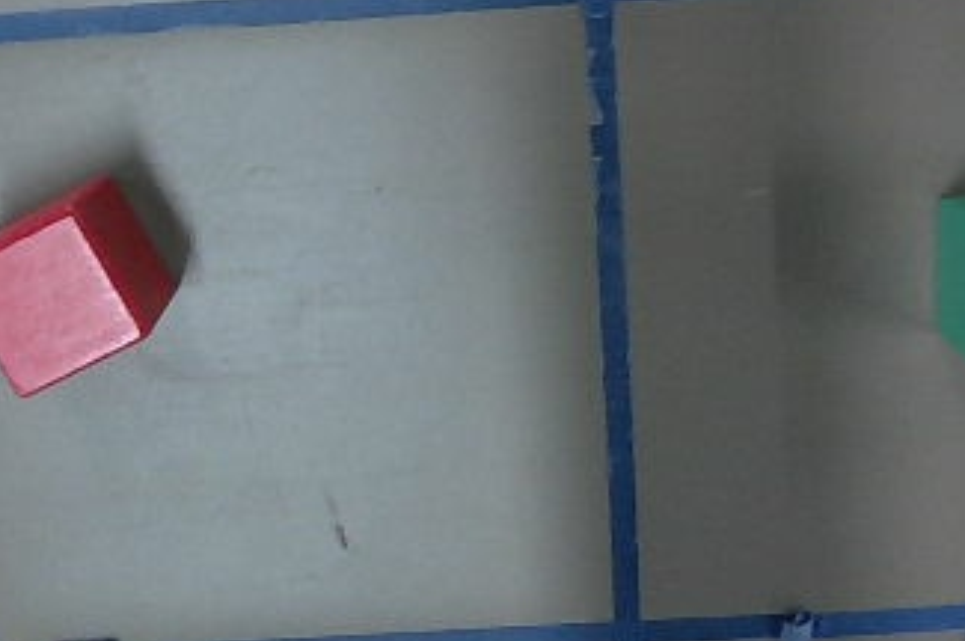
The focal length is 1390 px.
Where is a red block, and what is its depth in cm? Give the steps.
Location: (72, 283)
Endpoints: (23, 219), (106, 356)
Apparent size = sqrt((106 - 23)**2 + (356 - 219)**2) = 160 px
True size ~ 5.1 cm
Depth = focal length * true size / apparent size = 1390 * 5.1 / 160 = 44.3 cm
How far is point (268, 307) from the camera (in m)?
0.49
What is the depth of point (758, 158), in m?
0.47
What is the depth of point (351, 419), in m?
0.50
